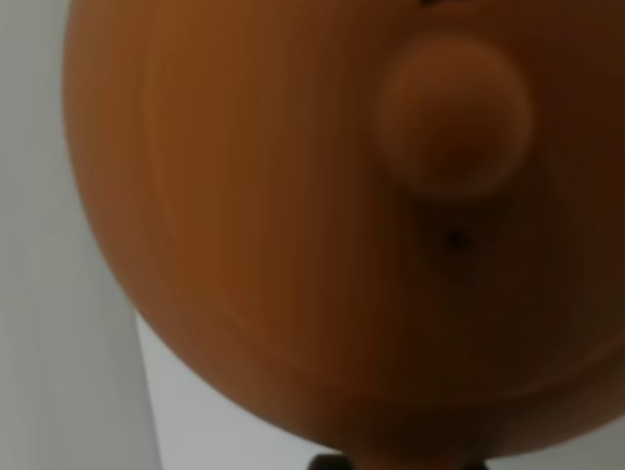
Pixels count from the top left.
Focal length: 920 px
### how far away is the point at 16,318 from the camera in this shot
35 cm.

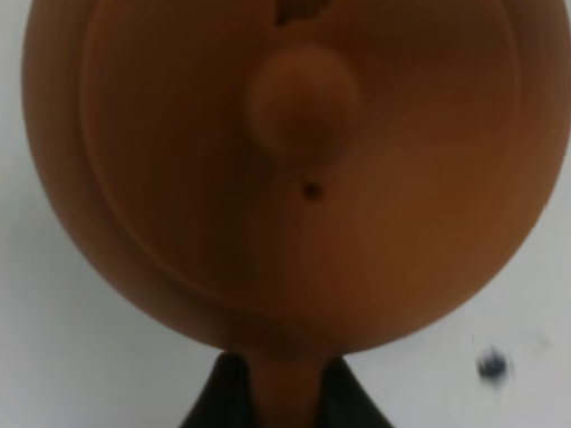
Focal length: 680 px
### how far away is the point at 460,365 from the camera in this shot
22 cm.

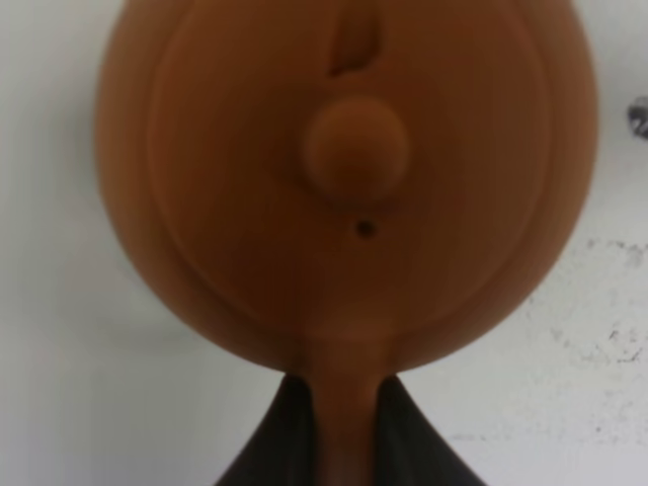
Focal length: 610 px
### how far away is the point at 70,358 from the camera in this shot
16 cm.

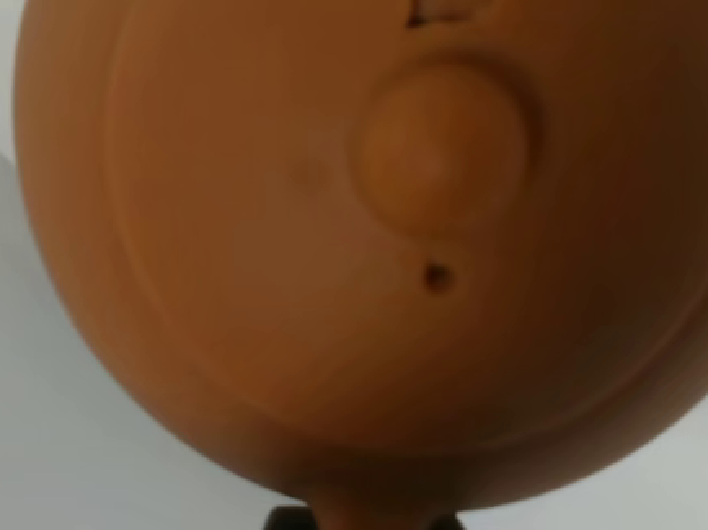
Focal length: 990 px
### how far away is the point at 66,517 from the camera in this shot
44 cm.

